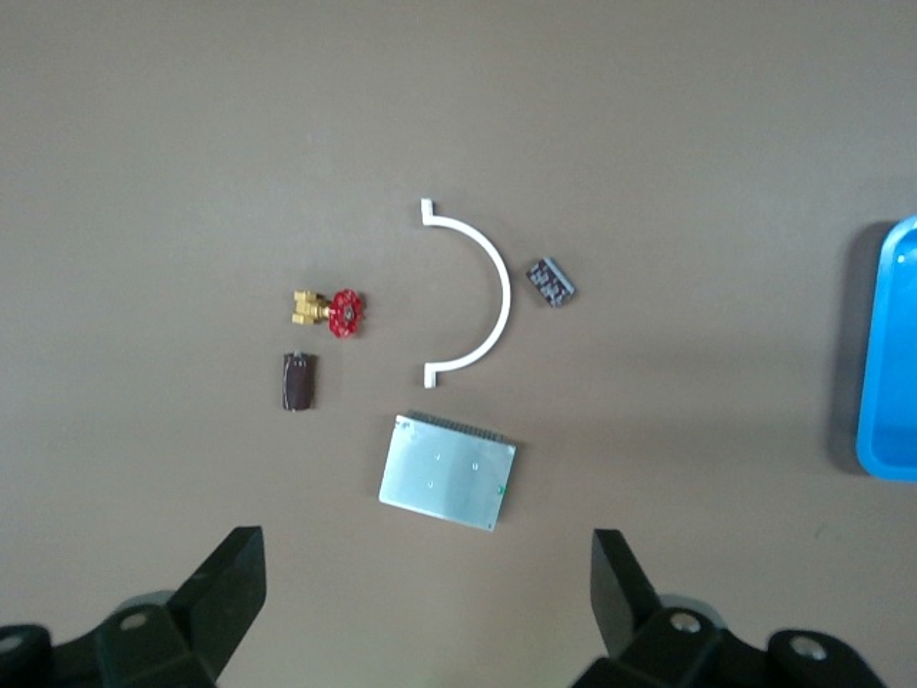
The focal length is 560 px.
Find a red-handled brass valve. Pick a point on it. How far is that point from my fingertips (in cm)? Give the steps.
Where the fingertips would meet: pixel (428, 560), depth ≈ 16.4 cm
Red-handled brass valve: pixel (341, 311), depth ≈ 57.6 cm
Forward = object depth − fingertip depth = 57.6 − 16.4 = 41.2 cm
Right of the fingertips ≈ -11.5 cm
Down from the fingertips ≈ -10.2 cm
Straight-line distance = √(forward² + right² + down²) = √(41.2² + (-11.5)² + (-10.2)²) = 44.0 cm
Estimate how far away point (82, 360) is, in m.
0.656
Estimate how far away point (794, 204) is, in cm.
56.0
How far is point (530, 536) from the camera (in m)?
0.634
